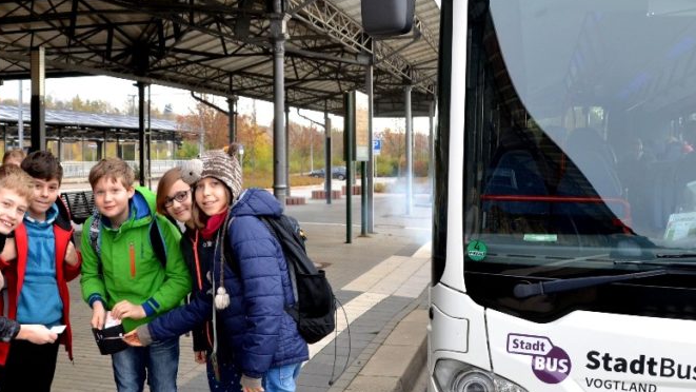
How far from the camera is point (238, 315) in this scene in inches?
132

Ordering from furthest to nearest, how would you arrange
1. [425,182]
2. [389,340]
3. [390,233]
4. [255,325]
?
1. [425,182]
2. [390,233]
3. [389,340]
4. [255,325]

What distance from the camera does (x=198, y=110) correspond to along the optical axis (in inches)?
2256

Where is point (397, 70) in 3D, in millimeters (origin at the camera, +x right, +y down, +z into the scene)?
(1241, -3192, 21844)

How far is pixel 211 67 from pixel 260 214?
2119 centimetres

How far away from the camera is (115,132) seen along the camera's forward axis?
41.8 metres

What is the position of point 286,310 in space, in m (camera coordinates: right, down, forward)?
(-0.24, 0.45, 3.28)

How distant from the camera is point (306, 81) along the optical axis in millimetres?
27714

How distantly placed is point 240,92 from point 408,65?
7.36 meters

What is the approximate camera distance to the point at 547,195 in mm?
3541

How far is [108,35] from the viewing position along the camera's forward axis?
19.0 meters

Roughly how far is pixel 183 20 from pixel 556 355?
13461mm

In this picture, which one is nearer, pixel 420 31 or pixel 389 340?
pixel 389 340

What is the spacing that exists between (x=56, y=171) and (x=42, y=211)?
0.68 ft

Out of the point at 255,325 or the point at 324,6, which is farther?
the point at 324,6

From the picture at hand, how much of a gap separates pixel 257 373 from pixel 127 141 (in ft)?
167

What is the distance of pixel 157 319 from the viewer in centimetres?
358

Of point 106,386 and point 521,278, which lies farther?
point 106,386

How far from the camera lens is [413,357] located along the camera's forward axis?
6.81 meters

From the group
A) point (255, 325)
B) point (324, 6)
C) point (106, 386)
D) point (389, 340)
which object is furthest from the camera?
point (324, 6)

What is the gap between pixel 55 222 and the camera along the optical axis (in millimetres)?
3819

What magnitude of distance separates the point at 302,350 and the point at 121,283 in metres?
0.98

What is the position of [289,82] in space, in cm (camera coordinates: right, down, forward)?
(-192, -367, 2754)
